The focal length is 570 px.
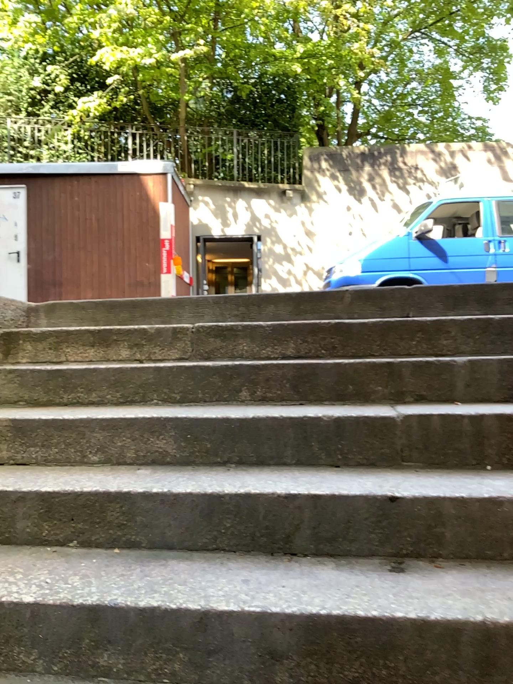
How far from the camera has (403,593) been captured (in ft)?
4.14

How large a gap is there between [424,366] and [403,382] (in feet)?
0.34

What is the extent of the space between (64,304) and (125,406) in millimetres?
963

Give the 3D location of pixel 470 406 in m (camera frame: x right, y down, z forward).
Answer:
(0.69, 0.22, 1.87)

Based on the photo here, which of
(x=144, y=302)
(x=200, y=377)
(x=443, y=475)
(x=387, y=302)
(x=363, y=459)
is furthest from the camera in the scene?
(x=144, y=302)

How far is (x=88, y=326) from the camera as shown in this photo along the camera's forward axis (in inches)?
106

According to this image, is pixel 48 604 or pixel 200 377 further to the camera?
pixel 200 377

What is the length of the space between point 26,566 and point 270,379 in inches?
42.6

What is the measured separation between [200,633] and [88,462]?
87 centimetres

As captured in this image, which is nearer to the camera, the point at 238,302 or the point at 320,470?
the point at 320,470

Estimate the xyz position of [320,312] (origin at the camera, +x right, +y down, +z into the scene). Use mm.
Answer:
(302, -131, 2744)

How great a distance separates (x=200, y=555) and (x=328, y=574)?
35 cm

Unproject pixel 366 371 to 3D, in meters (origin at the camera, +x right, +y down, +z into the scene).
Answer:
(0.41, 0.12, 2.17)

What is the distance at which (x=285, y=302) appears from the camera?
2846 millimetres

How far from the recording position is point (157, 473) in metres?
1.79

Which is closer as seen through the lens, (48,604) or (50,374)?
(48,604)

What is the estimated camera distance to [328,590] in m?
1.28

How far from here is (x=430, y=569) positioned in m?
1.42

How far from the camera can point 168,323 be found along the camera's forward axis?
268 cm

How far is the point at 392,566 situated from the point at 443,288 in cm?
156

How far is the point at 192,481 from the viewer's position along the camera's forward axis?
1.72 meters

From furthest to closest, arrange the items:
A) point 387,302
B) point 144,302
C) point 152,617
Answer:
point 144,302
point 387,302
point 152,617

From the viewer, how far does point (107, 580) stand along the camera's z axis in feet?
4.52
